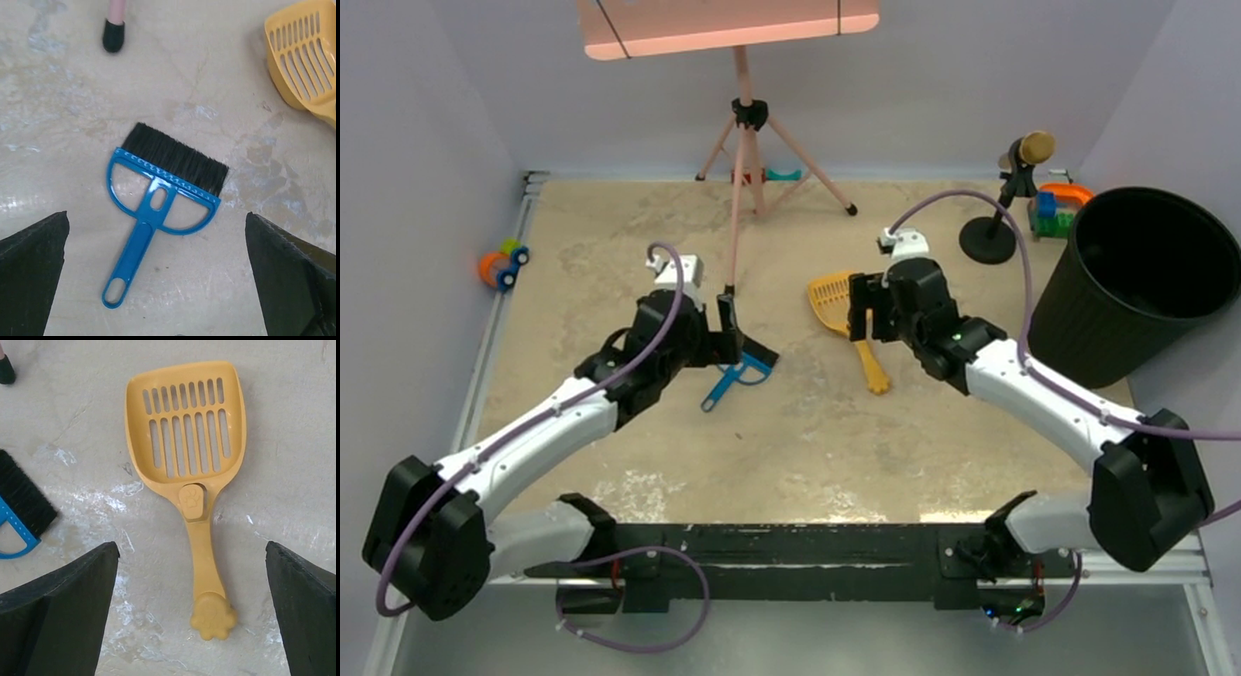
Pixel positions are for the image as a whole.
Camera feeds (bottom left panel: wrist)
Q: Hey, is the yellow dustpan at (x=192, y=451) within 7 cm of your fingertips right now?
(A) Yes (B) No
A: B
